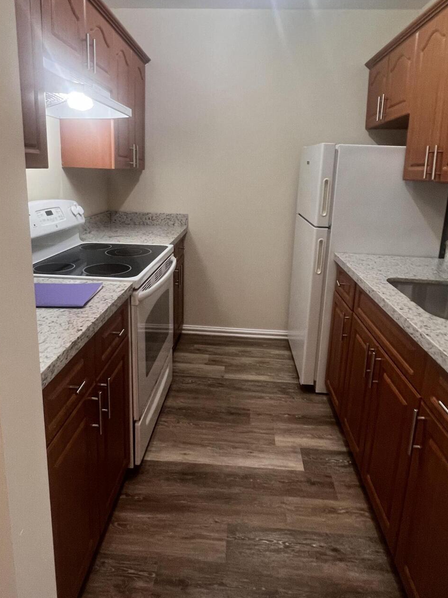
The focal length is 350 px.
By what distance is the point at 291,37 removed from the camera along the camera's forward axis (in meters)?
2.36

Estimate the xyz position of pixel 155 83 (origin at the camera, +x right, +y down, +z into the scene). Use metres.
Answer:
(-0.55, -1.72, 2.54)

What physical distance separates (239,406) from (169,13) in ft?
9.40

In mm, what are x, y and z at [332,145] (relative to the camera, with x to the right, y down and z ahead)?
(643, -924, 1965)

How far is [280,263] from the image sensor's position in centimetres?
298

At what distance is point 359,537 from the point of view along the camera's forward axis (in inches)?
64.1

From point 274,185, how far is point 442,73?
1.40 m

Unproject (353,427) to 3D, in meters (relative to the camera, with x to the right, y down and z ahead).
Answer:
(0.65, 0.61, 1.91)

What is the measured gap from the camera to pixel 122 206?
2.88m

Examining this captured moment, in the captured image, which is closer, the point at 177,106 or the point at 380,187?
the point at 380,187

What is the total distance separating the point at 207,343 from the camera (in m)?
3.09

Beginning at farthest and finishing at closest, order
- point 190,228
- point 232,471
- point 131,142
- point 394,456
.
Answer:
point 190,228
point 131,142
point 232,471
point 394,456

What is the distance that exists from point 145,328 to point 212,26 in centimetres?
231

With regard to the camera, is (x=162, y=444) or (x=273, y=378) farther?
(x=273, y=378)

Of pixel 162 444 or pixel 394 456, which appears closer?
pixel 394 456

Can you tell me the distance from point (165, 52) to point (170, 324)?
81.9 inches

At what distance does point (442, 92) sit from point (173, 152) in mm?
1883

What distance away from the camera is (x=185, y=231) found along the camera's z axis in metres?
2.85

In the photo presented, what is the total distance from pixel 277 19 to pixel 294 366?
103 inches

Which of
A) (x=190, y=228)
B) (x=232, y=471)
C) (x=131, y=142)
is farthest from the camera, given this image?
(x=190, y=228)

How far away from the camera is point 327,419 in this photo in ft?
7.50

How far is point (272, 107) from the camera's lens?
2.55 metres

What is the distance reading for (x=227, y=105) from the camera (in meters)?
2.56
